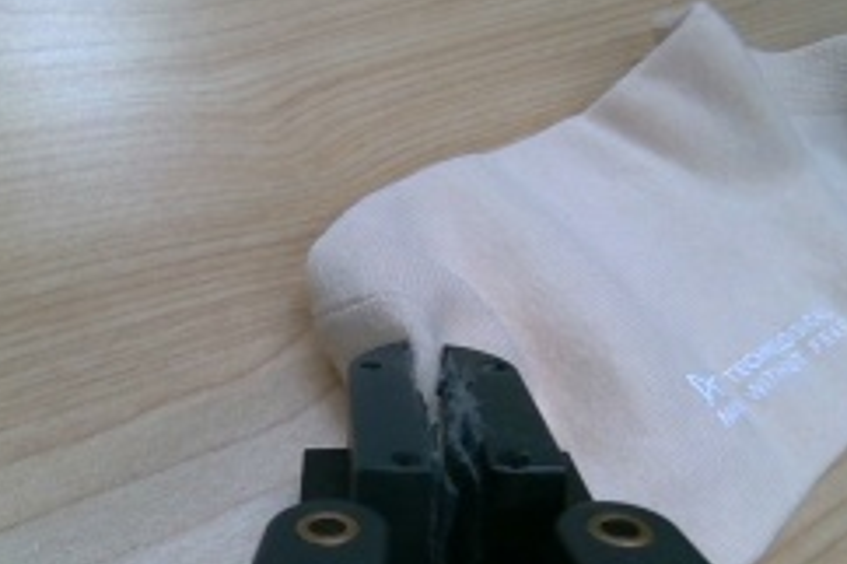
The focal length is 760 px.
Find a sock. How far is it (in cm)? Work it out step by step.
Location: (719, 274)
Edges: (545, 131), (843, 447)
Apparent span = √((843 − 545)² + (447 − 131)²) = 434 px
True span ≈ 8.2 cm
Distance = focal length × true span ÷ apparent span = 760 × 8.2 ÷ 434 = 14.4 cm
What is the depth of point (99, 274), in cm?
12.1
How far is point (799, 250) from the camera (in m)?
0.15
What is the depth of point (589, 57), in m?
0.18
